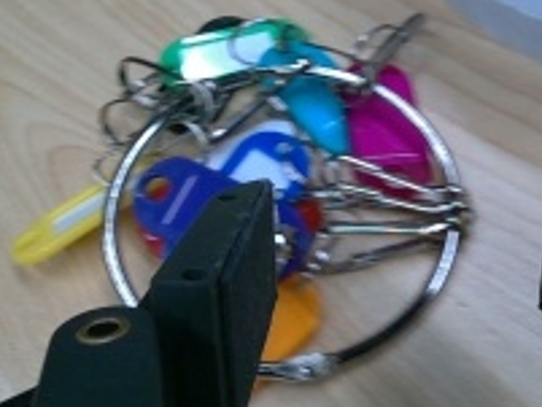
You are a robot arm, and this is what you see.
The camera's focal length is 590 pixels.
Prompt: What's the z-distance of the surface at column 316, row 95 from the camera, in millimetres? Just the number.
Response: 165

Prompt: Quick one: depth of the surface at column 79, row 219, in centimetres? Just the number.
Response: 16.5

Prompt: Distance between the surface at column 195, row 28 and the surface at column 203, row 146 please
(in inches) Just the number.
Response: 2.2

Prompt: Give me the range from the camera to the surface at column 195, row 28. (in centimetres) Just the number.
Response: 20.4

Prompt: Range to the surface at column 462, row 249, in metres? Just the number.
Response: 0.141

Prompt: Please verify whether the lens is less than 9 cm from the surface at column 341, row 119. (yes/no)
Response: no

